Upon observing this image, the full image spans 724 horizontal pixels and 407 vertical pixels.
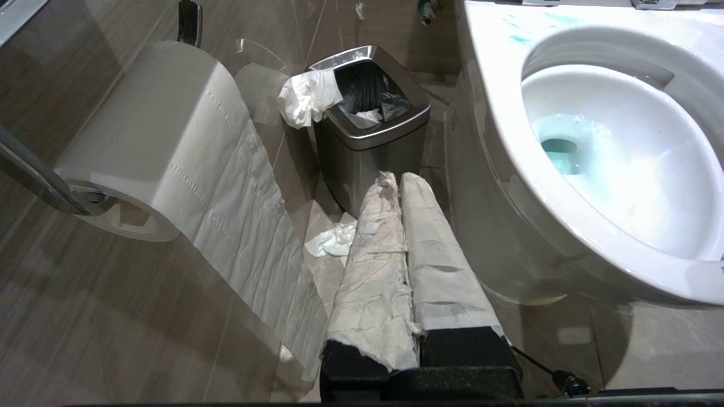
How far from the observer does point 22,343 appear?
8.42 inches

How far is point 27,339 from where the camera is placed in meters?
0.22

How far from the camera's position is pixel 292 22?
0.63 meters

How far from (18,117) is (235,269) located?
152mm

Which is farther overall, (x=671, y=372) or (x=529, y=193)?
(x=671, y=372)

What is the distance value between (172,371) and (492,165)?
43.0 cm

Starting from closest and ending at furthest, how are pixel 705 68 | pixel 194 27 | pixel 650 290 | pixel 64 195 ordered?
1. pixel 64 195
2. pixel 194 27
3. pixel 650 290
4. pixel 705 68

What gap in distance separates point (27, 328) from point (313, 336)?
364 millimetres

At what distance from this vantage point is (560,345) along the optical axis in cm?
69.4

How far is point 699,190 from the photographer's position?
0.49 metres

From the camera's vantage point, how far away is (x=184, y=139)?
0.660 feet

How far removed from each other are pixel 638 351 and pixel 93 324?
85.4 cm

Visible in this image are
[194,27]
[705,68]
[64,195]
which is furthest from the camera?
[705,68]

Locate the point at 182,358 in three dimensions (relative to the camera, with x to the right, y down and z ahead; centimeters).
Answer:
(-19.1, 16.0, 38.7)

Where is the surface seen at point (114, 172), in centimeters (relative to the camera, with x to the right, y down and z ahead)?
(-11.9, -1.7, 17.5)

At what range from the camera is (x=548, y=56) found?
56.9 cm

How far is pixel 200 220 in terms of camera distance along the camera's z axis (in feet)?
0.72

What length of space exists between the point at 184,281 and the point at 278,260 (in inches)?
4.13

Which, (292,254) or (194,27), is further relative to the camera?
(292,254)

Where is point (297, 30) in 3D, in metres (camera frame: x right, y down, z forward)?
(-0.119, -0.321, 0.661)

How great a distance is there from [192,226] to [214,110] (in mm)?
71

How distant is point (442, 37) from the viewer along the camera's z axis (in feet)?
3.36

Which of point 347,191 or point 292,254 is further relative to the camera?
point 347,191
